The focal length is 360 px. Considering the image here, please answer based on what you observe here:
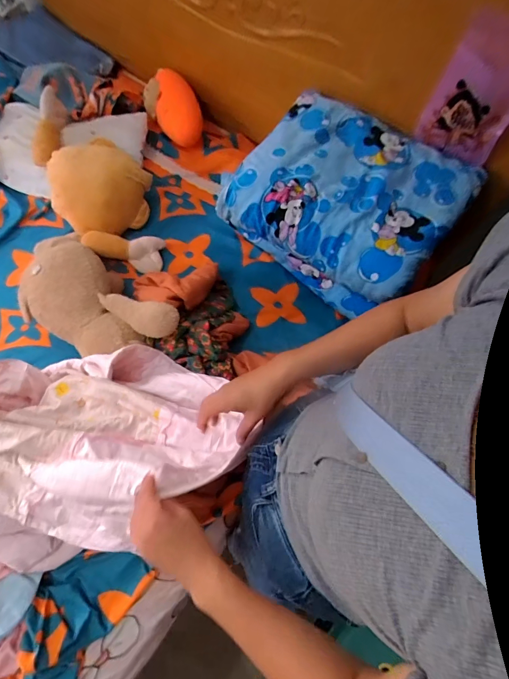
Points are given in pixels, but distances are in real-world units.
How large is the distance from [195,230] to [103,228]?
28.0cm

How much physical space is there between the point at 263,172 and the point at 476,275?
703mm

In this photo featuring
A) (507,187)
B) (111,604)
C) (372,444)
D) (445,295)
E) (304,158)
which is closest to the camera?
(372,444)

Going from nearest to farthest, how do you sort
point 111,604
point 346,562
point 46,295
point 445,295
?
point 346,562 < point 445,295 < point 111,604 < point 46,295

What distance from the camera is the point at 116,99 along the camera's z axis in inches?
48.86

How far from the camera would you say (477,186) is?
0.98 metres

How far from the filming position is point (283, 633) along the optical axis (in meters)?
0.34

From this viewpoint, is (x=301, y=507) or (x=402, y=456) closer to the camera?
(x=402, y=456)

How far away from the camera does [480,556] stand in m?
0.21

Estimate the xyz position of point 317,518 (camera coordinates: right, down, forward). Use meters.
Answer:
(0.048, 0.144, 0.293)

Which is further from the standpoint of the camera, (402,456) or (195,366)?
(195,366)

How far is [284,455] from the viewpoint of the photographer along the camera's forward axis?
455mm

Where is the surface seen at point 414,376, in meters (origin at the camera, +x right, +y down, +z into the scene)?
(0.119, 0.029, 0.293)

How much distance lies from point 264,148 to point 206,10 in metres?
0.63

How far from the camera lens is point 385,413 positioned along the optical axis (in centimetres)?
30.1

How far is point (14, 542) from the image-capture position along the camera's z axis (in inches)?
25.53

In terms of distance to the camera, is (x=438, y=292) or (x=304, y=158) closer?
(x=438, y=292)

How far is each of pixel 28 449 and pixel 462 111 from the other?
1.22 m

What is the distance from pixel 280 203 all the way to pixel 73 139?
75.0 centimetres

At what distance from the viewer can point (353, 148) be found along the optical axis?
0.99m

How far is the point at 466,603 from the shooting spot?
0.20 metres

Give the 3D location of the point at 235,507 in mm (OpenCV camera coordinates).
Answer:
(-47, 373, 785)

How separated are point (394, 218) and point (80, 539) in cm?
95.7
